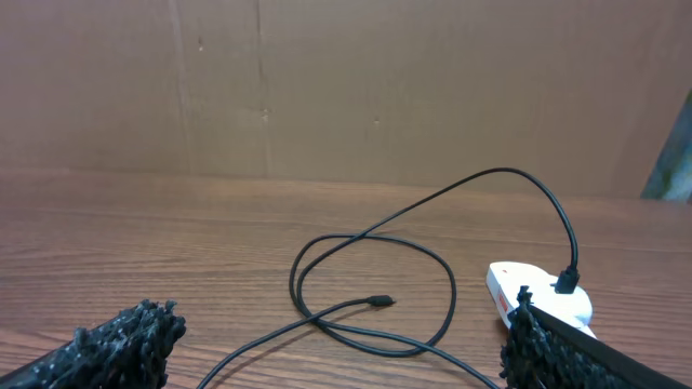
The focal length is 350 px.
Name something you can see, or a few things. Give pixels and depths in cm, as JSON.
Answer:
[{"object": "brown panel wall", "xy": [323, 88], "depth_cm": 58.1}]

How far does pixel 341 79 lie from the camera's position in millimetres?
573

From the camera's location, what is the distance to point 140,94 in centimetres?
60.9

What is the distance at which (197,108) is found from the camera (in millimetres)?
612

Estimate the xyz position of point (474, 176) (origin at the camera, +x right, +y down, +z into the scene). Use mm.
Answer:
(228, -28, 610)

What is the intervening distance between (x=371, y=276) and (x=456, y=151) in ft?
1.021

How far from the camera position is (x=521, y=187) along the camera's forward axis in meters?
0.619

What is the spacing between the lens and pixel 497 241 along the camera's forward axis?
0.474 meters

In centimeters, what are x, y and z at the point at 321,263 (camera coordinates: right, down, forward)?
(-2.6, 8.4, 42.1)

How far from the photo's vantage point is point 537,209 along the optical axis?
56.3 centimetres

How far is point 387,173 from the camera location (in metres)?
0.632

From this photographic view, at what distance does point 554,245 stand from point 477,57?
30.1cm

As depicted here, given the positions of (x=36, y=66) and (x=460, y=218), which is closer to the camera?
(x=460, y=218)

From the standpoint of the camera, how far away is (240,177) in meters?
0.650

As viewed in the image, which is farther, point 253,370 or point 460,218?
point 460,218

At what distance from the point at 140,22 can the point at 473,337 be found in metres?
0.653

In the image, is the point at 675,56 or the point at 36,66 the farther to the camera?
the point at 36,66

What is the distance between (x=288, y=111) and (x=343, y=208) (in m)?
0.195
